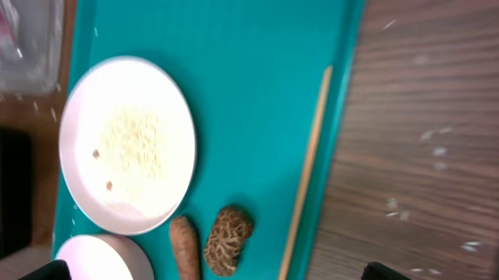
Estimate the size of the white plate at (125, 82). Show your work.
Physical span ≈ 18.7 cm
Opposite edges: (127, 57), (127, 234)
Span in pixels = 234 - 57 = 177 px
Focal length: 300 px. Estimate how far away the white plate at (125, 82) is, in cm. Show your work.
Depth = focal length * physical span / span in pixels = 300 * 18.7 / 177 = 31.7 cm
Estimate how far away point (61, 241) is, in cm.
39.1
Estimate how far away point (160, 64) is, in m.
0.320
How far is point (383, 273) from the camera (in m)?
0.083
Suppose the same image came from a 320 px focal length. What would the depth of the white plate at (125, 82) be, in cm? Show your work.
Depth = focal length * physical span / span in pixels = 320 * 18.7 / 177 = 33.8 cm
